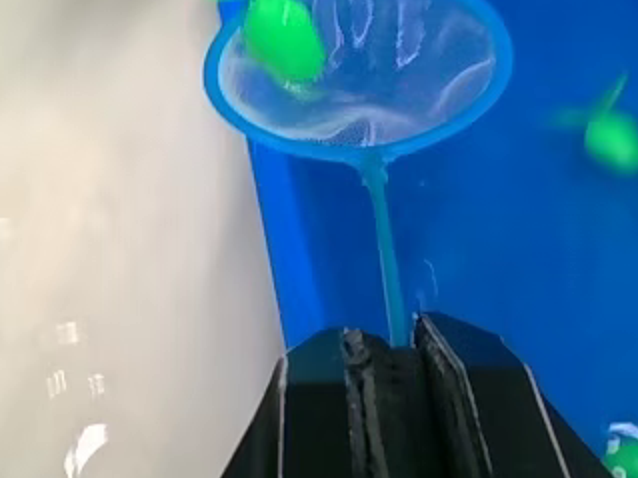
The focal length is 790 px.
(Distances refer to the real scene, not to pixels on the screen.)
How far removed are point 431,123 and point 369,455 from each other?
13.3cm

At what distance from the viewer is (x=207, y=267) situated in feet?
0.931

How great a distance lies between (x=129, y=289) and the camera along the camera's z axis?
28.5 cm

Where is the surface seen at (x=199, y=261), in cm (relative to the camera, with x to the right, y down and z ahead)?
(-4.3, 0.8, 28.6)

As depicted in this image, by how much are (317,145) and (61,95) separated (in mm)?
199

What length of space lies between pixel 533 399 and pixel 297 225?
138 mm

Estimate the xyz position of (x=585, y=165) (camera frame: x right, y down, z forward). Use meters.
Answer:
(0.086, -0.024, 0.253)

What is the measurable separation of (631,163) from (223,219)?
0.144 metres

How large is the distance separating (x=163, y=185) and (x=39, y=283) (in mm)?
59

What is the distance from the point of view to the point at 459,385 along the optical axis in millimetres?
70

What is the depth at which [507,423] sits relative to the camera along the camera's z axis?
0.065 metres

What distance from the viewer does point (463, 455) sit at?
0.064 m

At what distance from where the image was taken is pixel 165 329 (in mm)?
274

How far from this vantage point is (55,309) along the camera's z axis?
28.6 centimetres

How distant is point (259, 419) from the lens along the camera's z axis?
0.069 meters

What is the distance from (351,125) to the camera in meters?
0.185

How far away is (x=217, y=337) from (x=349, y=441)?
207 millimetres

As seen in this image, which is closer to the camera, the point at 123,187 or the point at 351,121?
the point at 351,121

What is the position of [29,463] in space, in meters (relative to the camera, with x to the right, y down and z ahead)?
(-0.095, 0.074, 0.256)
